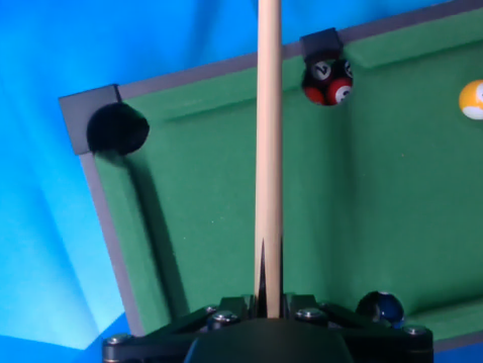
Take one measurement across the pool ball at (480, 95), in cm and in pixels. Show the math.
True span ≈ 2.5 cm
Edges: (480, 80), (480, 119)
Span in pixels = 119 - 80 = 39 px
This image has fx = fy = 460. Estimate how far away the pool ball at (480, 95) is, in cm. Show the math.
Depth = focal length × true span / span in pixels = 460 × 2.5 / 39 = 29.5 cm
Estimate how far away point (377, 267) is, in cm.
33.0
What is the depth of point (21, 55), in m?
0.363
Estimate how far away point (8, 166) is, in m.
0.375
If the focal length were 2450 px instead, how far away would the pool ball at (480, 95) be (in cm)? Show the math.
Depth = focal length × true span / span in pixels = 2450 × 2.5 / 39 = 157.1 cm
